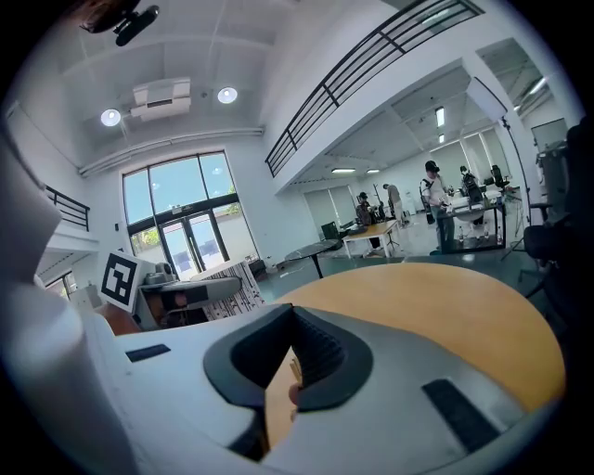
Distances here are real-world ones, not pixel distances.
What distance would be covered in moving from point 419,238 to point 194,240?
5915 mm

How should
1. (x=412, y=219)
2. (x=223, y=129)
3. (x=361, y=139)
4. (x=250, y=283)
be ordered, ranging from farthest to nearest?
(x=412, y=219) > (x=223, y=129) > (x=361, y=139) > (x=250, y=283)

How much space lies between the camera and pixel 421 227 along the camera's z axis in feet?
11.116

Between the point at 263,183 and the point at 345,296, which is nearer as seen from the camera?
the point at 345,296

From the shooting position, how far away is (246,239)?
413.9 centimetres

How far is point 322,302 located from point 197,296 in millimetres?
478

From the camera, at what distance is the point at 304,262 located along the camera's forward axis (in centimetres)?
401.5

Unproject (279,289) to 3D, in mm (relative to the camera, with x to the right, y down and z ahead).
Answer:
(-276, 1014, 2693)

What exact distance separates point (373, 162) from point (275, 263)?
16.102 ft

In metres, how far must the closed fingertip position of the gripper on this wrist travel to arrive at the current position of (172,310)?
0.132

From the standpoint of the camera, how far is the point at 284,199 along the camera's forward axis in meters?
4.619

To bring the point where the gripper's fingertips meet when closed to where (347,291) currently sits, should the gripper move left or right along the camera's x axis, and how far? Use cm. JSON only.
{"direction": "right", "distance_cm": 22.4}

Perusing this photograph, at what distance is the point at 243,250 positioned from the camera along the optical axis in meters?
4.068

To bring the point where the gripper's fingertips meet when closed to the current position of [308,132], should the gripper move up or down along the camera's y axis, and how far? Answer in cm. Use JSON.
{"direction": "up", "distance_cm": 241.8}

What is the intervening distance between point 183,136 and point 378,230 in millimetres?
5425

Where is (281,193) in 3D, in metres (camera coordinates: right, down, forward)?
(-0.405, -1.531, 4.588)

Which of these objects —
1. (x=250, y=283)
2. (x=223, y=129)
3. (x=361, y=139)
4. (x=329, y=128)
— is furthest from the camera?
(x=223, y=129)

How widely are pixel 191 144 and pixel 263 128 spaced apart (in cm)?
234.3

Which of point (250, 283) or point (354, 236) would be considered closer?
point (250, 283)

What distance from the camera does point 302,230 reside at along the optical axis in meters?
4.837

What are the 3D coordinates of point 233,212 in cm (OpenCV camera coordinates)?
(-182.1, -78.7, 402.5)

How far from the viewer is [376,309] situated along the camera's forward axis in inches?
14.42

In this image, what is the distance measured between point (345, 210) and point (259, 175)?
3.887 m

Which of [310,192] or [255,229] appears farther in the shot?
[310,192]

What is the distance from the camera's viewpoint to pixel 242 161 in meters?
4.020

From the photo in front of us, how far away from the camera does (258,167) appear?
4.259m

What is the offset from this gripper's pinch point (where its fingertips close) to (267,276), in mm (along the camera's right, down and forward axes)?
(-718, 985, 3716)
